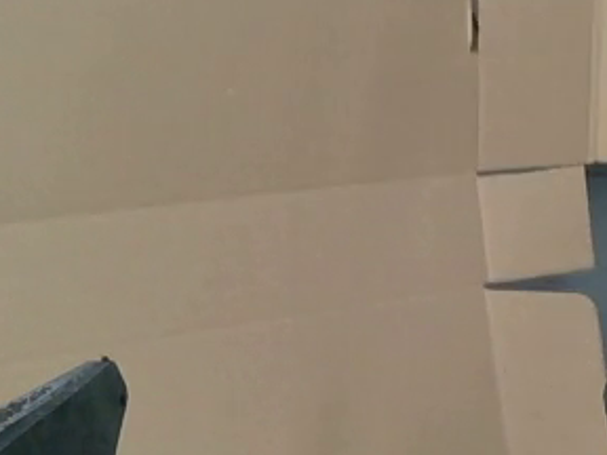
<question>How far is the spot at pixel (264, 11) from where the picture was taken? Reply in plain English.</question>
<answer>37.5 centimetres, roughly.</answer>
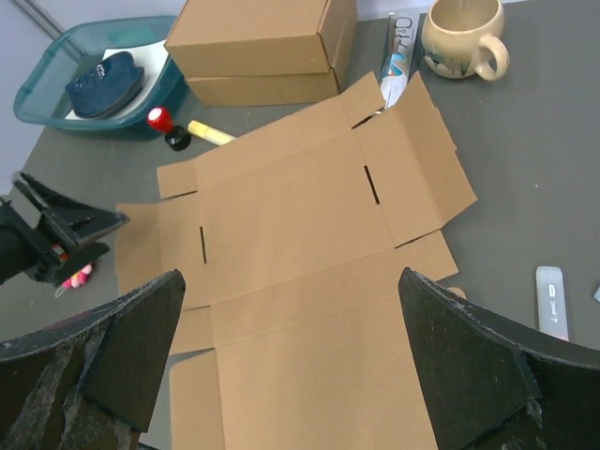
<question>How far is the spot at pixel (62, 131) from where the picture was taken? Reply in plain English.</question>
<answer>77.1 centimetres, roughly.</answer>
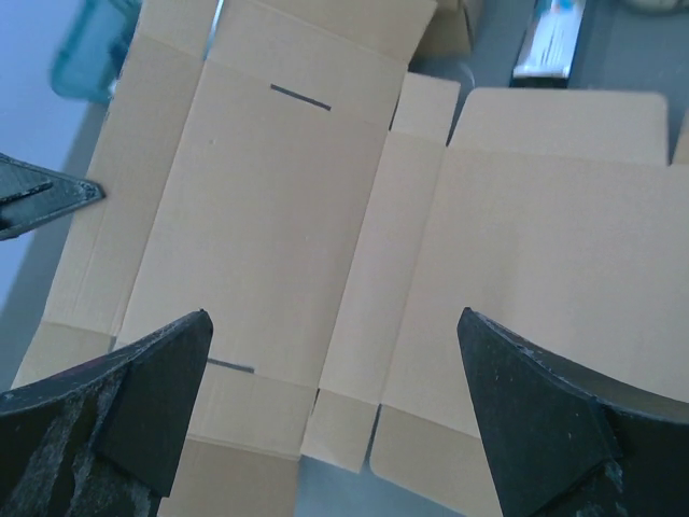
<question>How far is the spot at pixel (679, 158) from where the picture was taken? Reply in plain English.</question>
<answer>34.0 centimetres, roughly.</answer>
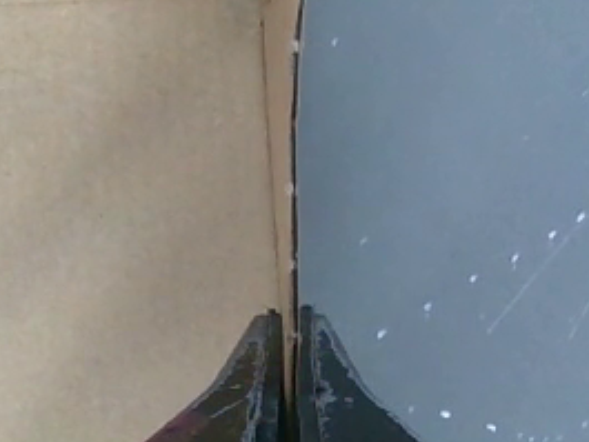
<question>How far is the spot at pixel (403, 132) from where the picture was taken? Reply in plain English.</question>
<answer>22.6 centimetres, roughly.</answer>
